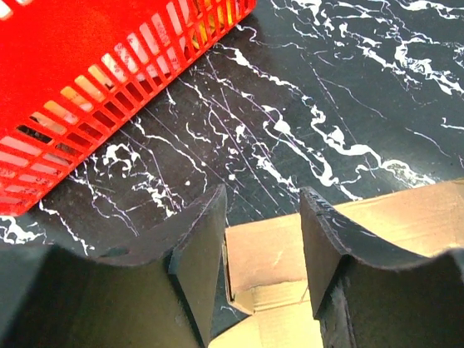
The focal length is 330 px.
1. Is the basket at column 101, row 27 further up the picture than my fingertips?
Yes.
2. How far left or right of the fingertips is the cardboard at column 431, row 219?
Best guess: 11.8cm to the right.
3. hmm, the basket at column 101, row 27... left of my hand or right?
That's left.
